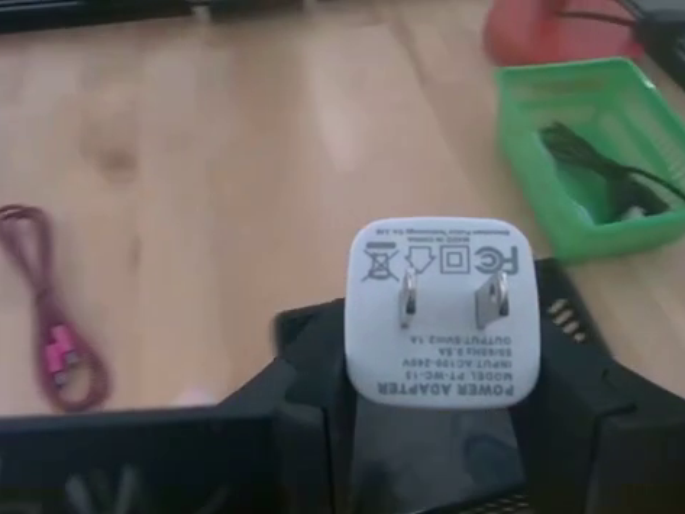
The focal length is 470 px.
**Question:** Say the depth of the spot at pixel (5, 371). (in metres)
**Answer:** 0.278 metres

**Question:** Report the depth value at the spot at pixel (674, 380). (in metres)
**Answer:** 0.258 metres

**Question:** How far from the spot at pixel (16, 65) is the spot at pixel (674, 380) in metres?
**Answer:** 0.566 metres

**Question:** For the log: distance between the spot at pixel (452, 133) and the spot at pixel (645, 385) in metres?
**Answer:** 0.339 metres

